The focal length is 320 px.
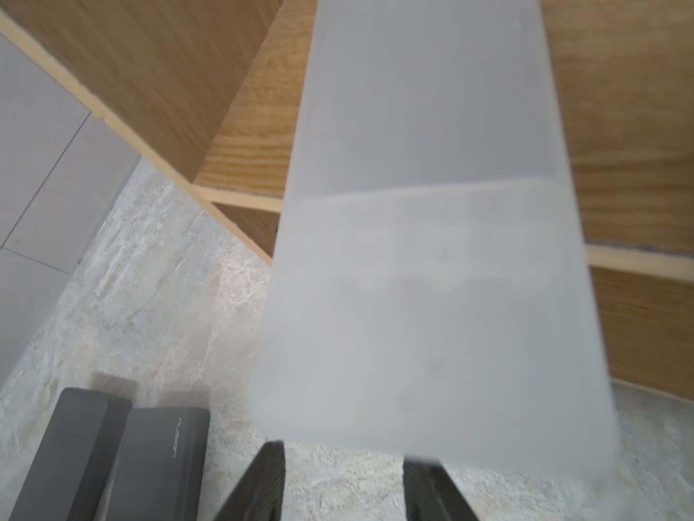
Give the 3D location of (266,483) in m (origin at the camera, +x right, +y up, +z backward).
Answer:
(-0.019, -0.048, -0.073)

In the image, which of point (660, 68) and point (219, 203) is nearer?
point (660, 68)

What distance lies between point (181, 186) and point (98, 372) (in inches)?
12.85

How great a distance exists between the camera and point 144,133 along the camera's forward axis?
123 mm

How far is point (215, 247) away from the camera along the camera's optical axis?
14.67 inches

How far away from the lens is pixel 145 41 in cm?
11.8

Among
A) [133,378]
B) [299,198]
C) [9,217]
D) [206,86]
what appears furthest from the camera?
[9,217]

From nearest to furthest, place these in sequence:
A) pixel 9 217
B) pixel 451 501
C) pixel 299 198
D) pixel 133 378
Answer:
pixel 451 501, pixel 299 198, pixel 133 378, pixel 9 217

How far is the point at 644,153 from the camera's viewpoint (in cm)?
9.4

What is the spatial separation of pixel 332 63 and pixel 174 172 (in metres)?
0.080

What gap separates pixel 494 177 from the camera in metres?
0.082

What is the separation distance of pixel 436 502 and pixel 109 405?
1.162 ft

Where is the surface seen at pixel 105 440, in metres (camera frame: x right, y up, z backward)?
(-0.230, -0.160, -0.302)

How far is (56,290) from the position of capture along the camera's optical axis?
494 mm

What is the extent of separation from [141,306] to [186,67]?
0.324 meters

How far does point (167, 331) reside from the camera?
0.349 m

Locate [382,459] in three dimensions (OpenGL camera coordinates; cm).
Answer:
(2.7, -14.0, -24.0)

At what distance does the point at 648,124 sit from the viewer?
3.80 inches

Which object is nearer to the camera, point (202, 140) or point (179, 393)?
point (202, 140)

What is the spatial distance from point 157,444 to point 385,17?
0.328 metres

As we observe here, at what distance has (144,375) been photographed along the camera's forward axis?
33.8 centimetres

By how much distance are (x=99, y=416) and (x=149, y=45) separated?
0.324 meters

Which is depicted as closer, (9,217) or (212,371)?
(212,371)
